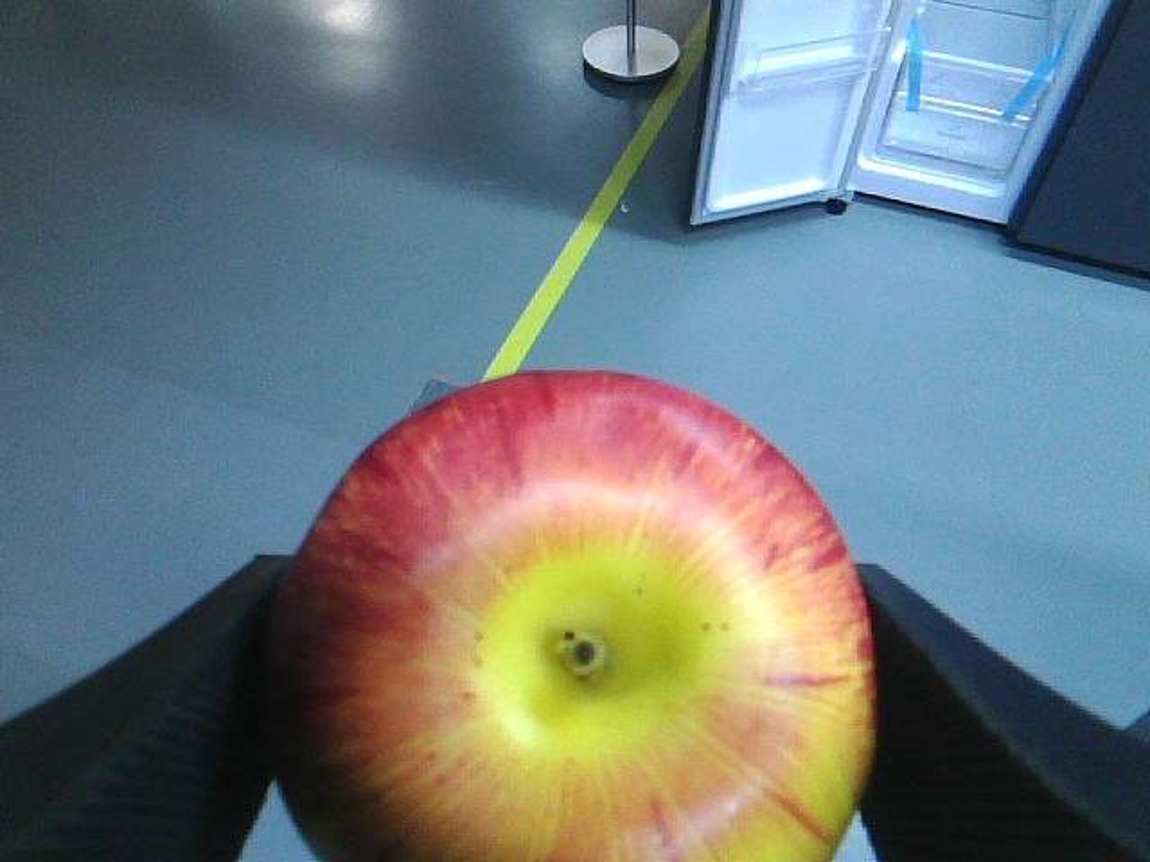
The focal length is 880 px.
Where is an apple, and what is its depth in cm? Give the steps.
Location: (575, 611)
Opposite edges: (281, 617), (866, 617)
Span in pixels = 866 - 281 = 585 px
Actual span ≈ 6.8 cm
Distance from the camera = focal length × actual span / span in pixels = 880 × 6.8 / 585 = 10.2 cm
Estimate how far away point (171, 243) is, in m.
2.01
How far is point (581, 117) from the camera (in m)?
2.33
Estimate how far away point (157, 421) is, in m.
1.67
